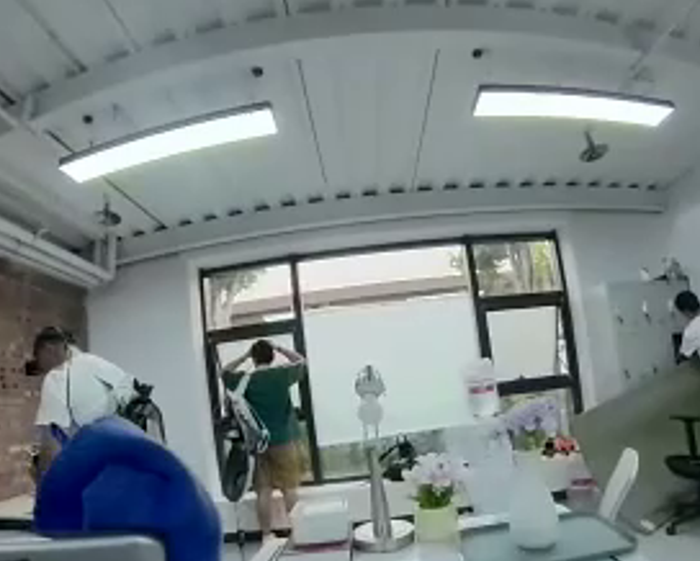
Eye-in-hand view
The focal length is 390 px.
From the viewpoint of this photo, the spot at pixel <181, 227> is 367 cm away.
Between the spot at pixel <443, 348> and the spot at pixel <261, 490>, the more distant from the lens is the spot at pixel <443, 348>.
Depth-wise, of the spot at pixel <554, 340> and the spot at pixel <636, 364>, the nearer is the spot at pixel <636, 364>.
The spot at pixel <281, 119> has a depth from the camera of 255 cm.
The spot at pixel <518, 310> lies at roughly 363 cm from the camera.
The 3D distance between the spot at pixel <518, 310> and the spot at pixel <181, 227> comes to 330 cm.
